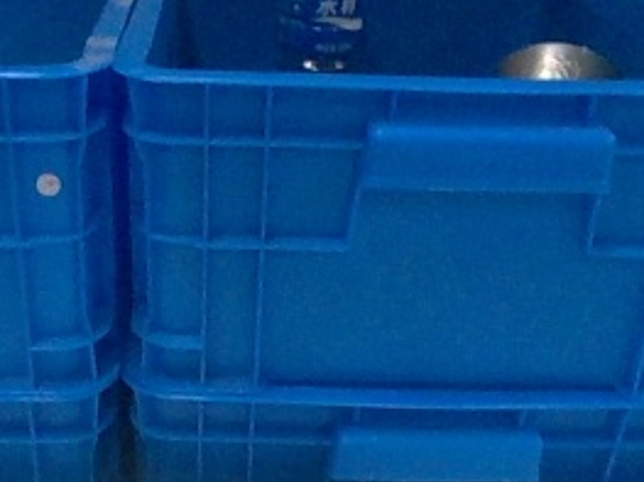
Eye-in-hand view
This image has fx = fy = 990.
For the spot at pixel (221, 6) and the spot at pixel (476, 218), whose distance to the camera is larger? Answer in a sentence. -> Given the spot at pixel (221, 6) and the spot at pixel (476, 218), the farther one from the lens is the spot at pixel (221, 6).
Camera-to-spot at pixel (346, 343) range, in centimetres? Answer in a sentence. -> The spot at pixel (346, 343) appears at a camera distance of 47.5 centimeters.
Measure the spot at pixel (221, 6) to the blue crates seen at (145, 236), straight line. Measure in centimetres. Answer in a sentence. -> Between the spot at pixel (221, 6) and the blue crates seen at (145, 236), the distance is 40.1 centimeters.
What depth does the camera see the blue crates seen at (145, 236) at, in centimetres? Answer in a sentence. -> Measured from the camera, the blue crates seen at (145, 236) are 44.6 centimeters away.
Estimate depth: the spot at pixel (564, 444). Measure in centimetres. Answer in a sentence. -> Relative to the camera, the spot at pixel (564, 444) sits at a depth of 50.8 centimeters.
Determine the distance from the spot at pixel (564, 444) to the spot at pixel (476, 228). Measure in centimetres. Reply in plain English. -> Straight-line distance, the spot at pixel (564, 444) to the spot at pixel (476, 228): 13.3 centimeters.
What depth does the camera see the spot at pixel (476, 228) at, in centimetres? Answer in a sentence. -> From where the picture was taken, the spot at pixel (476, 228) is about 45.3 centimeters away.
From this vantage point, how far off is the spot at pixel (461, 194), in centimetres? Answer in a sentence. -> The spot at pixel (461, 194) sits 44.4 centimeters from the camera.
